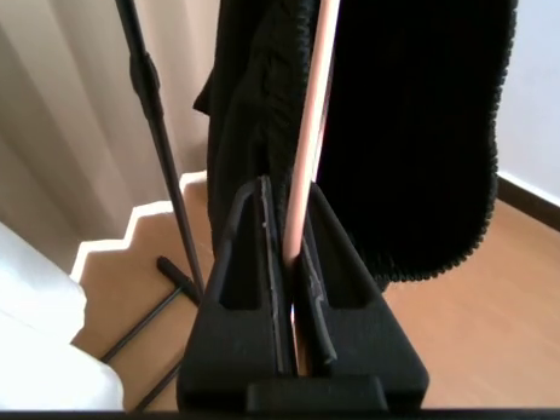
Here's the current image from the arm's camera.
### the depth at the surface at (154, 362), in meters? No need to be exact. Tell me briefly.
That's 1.1 m.

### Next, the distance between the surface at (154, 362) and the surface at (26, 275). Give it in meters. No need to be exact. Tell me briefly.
I get 0.6 m.

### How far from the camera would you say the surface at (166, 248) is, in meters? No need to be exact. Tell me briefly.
Roughly 1.3 m from the viewpoint.

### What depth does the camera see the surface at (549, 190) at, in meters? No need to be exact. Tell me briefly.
Approximately 1.3 m.

